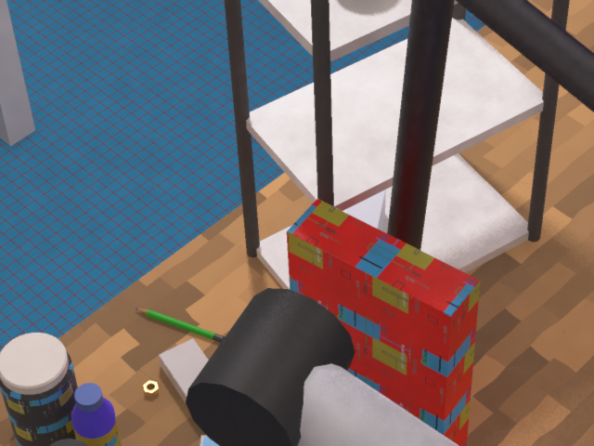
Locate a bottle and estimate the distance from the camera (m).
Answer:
(95, 417), 1.737 m

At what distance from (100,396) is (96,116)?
71.36 inches

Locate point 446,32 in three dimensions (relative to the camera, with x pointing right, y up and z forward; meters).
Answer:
(0.141, 0.180, 1.492)

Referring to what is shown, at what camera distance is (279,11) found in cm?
161.2

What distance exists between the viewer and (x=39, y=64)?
359.5cm

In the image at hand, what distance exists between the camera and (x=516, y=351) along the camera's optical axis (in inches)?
75.00

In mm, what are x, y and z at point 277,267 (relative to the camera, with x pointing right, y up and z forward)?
(-25, -55, 1987)

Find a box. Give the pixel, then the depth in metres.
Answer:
(393, 313), 1.623 metres

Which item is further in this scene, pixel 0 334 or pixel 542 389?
pixel 0 334

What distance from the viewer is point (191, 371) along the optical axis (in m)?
1.874

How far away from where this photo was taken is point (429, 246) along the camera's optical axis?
200.1cm

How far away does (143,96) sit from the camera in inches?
138.35

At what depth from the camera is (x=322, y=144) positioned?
5.409 ft

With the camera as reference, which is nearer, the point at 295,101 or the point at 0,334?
the point at 295,101

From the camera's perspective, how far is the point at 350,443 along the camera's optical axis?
4.403ft

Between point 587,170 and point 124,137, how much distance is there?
1535 millimetres

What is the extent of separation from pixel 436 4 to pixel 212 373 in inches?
15.71

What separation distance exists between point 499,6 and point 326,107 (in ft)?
0.902
